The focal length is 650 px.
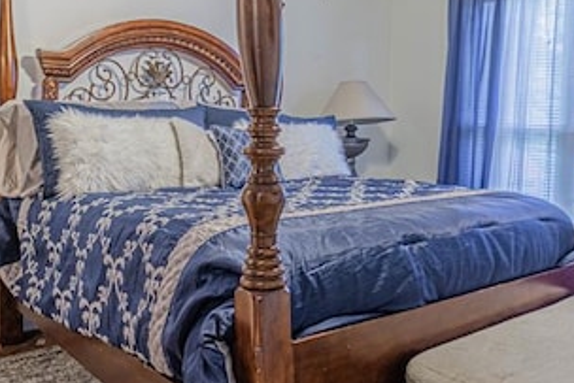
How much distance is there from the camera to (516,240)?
227 cm

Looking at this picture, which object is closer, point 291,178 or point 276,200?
point 276,200

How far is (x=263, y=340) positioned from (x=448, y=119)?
3.27m

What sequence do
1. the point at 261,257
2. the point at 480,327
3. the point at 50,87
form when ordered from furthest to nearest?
the point at 50,87, the point at 480,327, the point at 261,257

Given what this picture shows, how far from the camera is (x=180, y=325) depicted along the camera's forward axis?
5.56 feet

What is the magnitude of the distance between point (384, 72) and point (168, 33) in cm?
196

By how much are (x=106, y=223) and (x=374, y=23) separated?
10.8ft

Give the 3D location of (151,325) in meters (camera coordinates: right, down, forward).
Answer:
(-0.37, 0.37, 1.85)

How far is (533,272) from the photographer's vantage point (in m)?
2.36

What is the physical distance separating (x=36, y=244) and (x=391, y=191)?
1.50 m

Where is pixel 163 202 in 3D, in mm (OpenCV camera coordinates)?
(-454, 38, 2432)

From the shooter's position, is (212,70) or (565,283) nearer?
(565,283)

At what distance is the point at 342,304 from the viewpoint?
1784 mm

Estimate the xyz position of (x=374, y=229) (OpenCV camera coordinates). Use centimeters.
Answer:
(27, 11, 197)

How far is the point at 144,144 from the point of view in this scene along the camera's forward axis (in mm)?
2926

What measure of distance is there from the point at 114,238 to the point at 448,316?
1101mm

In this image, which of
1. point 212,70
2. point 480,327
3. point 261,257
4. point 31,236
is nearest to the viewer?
point 261,257

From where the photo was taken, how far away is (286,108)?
14.8 feet

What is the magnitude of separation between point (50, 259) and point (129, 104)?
1099 mm

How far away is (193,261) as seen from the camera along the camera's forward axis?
69.5 inches

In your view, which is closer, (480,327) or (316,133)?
(480,327)

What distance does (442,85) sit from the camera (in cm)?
465

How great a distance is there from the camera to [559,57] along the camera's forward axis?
3.84 metres
